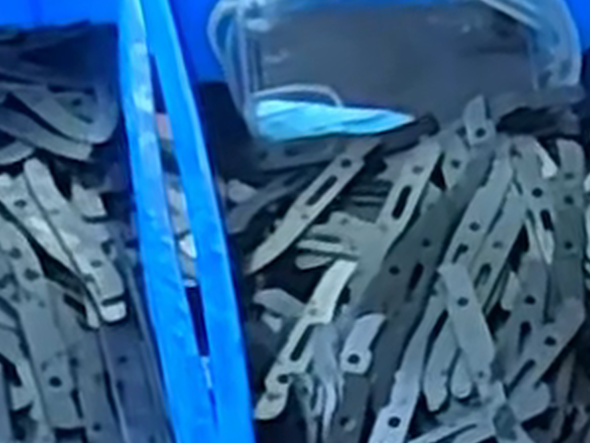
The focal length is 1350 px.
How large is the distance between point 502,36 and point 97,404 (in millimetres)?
326

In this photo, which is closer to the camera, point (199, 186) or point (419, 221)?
point (199, 186)

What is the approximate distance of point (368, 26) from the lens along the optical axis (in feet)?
2.726

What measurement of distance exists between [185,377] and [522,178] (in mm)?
243

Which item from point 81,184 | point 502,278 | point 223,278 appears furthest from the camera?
point 81,184

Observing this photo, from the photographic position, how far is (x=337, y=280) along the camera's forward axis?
71.3 cm

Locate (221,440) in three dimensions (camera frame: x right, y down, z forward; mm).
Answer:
(-30, 91, 570)

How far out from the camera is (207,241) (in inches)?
24.71

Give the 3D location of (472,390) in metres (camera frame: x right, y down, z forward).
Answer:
(0.087, 0.083, 0.654)

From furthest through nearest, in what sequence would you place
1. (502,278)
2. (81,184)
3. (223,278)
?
(81,184)
(502,278)
(223,278)

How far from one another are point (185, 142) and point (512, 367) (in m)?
0.192

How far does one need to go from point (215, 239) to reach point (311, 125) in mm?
180

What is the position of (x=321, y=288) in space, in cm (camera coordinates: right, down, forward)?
(1.4, 3.5, 70.9)

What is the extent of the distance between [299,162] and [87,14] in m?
0.173

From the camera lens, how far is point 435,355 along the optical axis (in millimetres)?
668

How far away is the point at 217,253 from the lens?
2.051ft

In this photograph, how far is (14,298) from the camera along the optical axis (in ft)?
2.307

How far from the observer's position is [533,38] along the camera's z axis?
80.3cm

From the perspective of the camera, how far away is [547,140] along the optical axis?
775 mm

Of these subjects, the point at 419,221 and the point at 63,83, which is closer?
the point at 419,221

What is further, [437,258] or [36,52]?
[36,52]

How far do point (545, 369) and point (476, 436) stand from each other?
1.98 inches

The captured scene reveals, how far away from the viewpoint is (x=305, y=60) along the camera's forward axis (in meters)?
0.842
